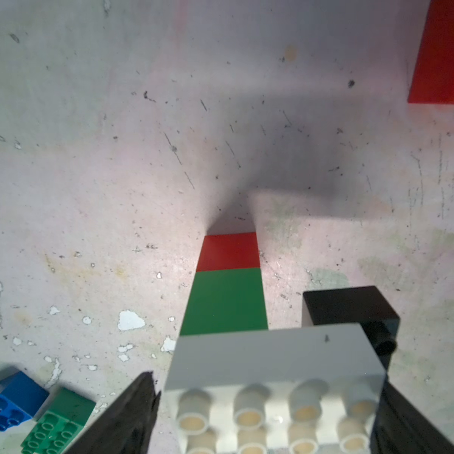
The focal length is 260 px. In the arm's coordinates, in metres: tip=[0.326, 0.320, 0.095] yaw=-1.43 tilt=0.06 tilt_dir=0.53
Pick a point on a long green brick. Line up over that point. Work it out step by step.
Long green brick: pixel (62, 421)
Where the gripper would land: (256, 263)
Offset right in the image: about -0.157 m
Offset up in the image: about -0.133 m
Image right, in the arm's axes = (cos(yaw), sin(yaw)) = (cos(-1.43), sin(-1.43)) = (0.140, -0.990)
Image up, in the arm's axes = (-sin(yaw), cos(yaw)) = (0.990, 0.140)
Move = offset right * image right + offset up * image up = -0.157 * (0.140, -0.990) + (-0.133) * (0.990, 0.140) = (-0.154, 0.137) m
New position = tip + move = (0.326, 0.320) + (-0.154, 0.137) = (0.172, 0.457) m
Distance to move = sqrt((-0.154)^2 + 0.137^2) = 0.206 m
Lined up before moving (within 0.02 m)? 0.206 >= 0.02, so no
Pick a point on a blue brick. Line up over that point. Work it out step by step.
Blue brick: pixel (12, 401)
Where the gripper would land: (256, 263)
Offset right in the image: about -0.190 m
Offset up in the image: about -0.109 m
Image right, in the arm's axes = (cos(yaw), sin(yaw)) = (cos(-1.43), sin(-1.43)) = (0.140, -0.990)
Image up, in the arm's axes = (-sin(yaw), cos(yaw)) = (0.990, 0.140)
Move = offset right * image right + offset up * image up = -0.190 * (0.140, -0.990) + (-0.109) * (0.990, 0.140) = (-0.135, 0.173) m
New position = tip + move = (0.326, 0.320) + (-0.135, 0.173) = (0.191, 0.493) m
Distance to move = sqrt((-0.135)^2 + 0.173^2) = 0.219 m
Lined up before moving (within 0.02 m)? 0.219 >= 0.02, so no
